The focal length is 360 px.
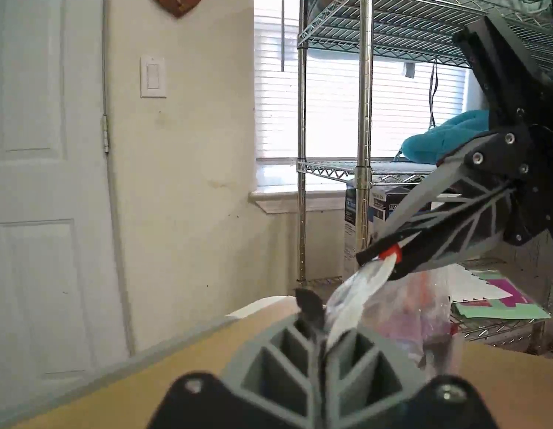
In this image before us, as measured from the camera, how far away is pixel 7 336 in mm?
1081

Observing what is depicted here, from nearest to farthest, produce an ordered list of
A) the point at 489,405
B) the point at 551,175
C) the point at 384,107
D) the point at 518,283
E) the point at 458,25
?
1. the point at 551,175
2. the point at 489,405
3. the point at 458,25
4. the point at 518,283
5. the point at 384,107

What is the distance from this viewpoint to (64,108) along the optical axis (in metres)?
1.017

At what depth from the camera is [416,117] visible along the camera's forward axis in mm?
1301

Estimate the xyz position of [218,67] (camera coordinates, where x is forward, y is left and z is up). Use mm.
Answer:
(1057, 173, 431)

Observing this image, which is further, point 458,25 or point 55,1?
point 55,1

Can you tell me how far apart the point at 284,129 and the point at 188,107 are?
30.8 centimetres

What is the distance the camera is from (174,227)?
1.114 m

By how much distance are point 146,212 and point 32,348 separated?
585 millimetres

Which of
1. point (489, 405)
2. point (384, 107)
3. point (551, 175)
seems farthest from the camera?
point (384, 107)

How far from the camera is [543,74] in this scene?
14.3cm

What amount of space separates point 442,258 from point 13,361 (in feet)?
4.583

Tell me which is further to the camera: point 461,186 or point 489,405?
point 489,405

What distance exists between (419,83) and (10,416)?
1423 mm

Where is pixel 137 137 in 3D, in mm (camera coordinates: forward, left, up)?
(1047, 400, 218)

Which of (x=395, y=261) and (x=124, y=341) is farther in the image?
(x=124, y=341)

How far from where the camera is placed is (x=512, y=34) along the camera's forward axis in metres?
0.146

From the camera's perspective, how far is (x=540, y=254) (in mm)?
1062

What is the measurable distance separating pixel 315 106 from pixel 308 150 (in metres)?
0.150

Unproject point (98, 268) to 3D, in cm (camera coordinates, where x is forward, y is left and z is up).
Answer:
(111.0, 54.4, -16.1)

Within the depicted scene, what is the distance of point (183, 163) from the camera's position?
108.7 centimetres

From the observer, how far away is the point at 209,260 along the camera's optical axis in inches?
45.38

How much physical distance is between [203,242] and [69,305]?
459 mm
